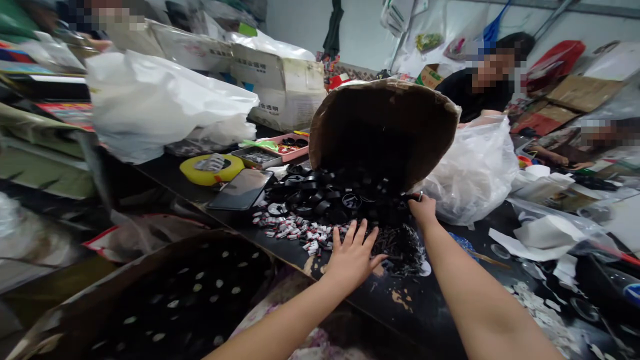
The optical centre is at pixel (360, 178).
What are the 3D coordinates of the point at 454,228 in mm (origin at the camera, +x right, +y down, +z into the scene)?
(292, 208, 501)

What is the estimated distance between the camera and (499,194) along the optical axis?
0.452 meters

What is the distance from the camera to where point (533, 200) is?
712mm

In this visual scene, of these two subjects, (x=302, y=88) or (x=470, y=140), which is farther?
(x=302, y=88)

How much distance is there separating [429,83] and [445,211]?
2.557m

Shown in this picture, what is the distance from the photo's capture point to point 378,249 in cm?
37.0

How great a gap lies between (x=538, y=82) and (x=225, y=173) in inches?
113.24

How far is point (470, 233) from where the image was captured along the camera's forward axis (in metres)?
0.498

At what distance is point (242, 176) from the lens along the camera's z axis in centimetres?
65.7

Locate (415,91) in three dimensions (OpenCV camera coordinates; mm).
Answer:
(111, -241, 326)

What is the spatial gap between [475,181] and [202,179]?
29.10 inches

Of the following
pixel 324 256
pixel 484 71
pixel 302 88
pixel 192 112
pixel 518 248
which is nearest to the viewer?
pixel 324 256

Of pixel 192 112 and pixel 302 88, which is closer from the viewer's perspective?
pixel 192 112

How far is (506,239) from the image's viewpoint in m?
0.498

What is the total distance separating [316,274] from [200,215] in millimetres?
566

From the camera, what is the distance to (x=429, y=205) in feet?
1.319

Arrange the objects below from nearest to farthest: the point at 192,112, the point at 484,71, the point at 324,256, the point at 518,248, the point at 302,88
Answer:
1. the point at 324,256
2. the point at 192,112
3. the point at 518,248
4. the point at 302,88
5. the point at 484,71

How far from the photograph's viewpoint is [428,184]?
48.5cm

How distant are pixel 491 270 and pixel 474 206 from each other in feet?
0.715

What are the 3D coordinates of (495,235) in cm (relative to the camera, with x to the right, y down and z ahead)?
(42.6, 23.8, 51.0)

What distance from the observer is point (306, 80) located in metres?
0.655

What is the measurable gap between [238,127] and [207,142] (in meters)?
0.122

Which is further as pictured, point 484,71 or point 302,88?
point 484,71
